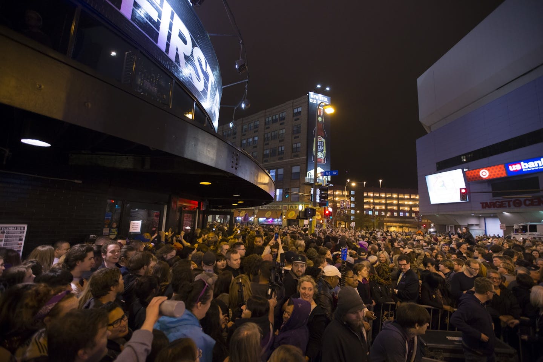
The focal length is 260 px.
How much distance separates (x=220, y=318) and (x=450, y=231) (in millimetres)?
53676

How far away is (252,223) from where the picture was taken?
5766cm

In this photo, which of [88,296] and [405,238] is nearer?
[88,296]

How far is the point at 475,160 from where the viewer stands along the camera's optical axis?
3816cm

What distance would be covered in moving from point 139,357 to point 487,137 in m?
47.2

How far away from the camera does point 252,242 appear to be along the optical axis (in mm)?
10047

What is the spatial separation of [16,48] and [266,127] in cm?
5780

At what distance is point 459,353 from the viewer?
14.8 ft

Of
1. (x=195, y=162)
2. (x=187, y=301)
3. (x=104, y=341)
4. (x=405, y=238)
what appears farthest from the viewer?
(x=405, y=238)

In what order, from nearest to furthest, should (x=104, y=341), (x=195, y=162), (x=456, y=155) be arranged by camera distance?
(x=104, y=341)
(x=195, y=162)
(x=456, y=155)

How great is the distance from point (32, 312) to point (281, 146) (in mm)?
54442

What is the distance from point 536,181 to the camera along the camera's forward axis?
29234mm

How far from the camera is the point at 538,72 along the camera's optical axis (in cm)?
3328

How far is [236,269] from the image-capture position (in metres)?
5.87

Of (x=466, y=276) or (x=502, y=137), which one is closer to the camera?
(x=466, y=276)

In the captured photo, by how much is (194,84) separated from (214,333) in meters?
10.3

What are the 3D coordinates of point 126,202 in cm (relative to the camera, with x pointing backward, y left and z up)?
(-977, 553, -83)

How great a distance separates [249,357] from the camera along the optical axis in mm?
2154

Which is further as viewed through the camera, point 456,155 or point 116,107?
point 456,155

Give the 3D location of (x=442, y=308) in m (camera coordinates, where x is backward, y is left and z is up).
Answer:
(-5.65, -3.77, -2.81)

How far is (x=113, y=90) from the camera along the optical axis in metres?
3.43

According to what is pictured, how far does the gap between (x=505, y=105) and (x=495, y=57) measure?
10.9 meters

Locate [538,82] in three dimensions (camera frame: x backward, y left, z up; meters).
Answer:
(-29.78, -31.06, 11.47)
